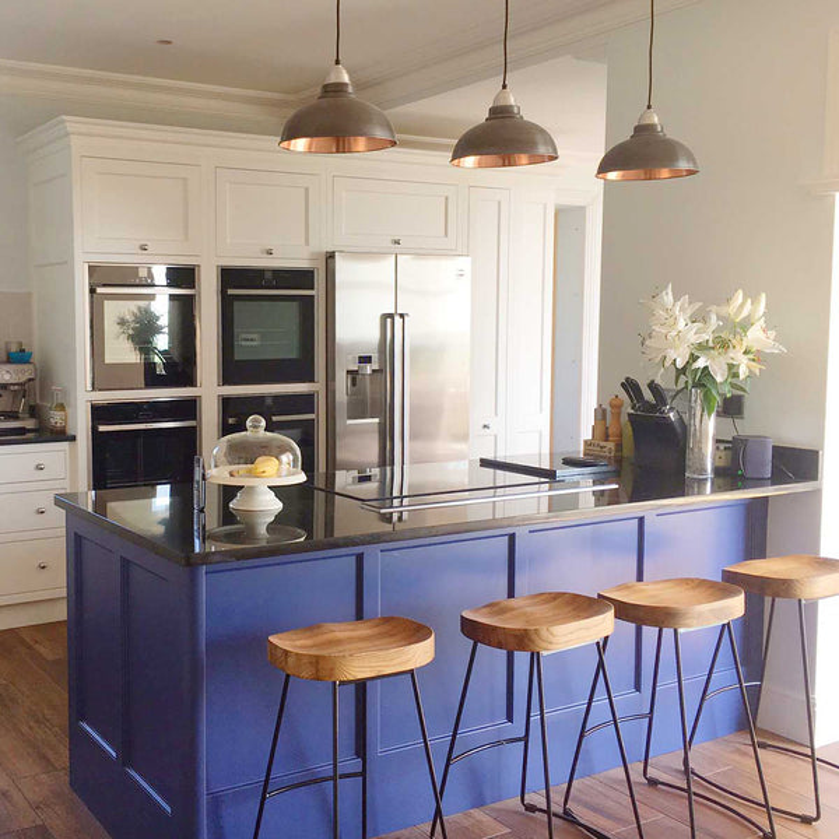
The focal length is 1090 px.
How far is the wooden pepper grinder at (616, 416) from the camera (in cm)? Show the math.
Edge pixels: (616, 395), (615, 444)
True size ≈ 19.1 cm
Apparent size = √((616 - 615)² + (444 - 395)²) = 49 px
Distance = focal length · true size / apparent size = 1090 · 19.1 / 49 = 424.9 cm
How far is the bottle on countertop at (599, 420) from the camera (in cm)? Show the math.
Edge pixels: (600, 404), (600, 442)
True size ≈ 15.0 cm
Apparent size = 442 - 404 = 38 px
Distance = focal length · true size / apparent size = 1090 · 15.0 / 38 = 430.3 cm
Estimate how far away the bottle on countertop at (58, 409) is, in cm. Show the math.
Edge pixels: (56, 386), (56, 434)
True size ≈ 22.6 cm
Apparent size = 434 - 386 = 48 px
Distance = focal length · true size / apparent size = 1090 · 22.6 / 48 = 513.2 cm
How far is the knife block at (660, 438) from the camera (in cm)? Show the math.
Edge pixels: (657, 411), (657, 471)
True size ≈ 21.8 cm
Apparent size = 471 - 411 = 60 px
Distance = focal length · true size / apparent size = 1090 · 21.8 / 60 = 396.0 cm
